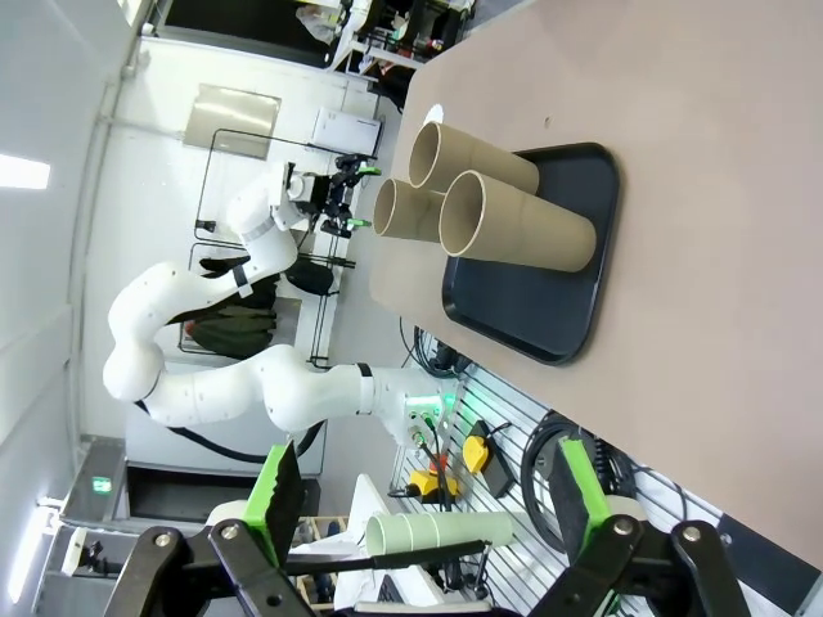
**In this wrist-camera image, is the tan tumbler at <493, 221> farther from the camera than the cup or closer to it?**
closer

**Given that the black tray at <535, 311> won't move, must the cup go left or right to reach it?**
right

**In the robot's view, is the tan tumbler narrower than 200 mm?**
yes

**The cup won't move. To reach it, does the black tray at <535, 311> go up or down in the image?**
up

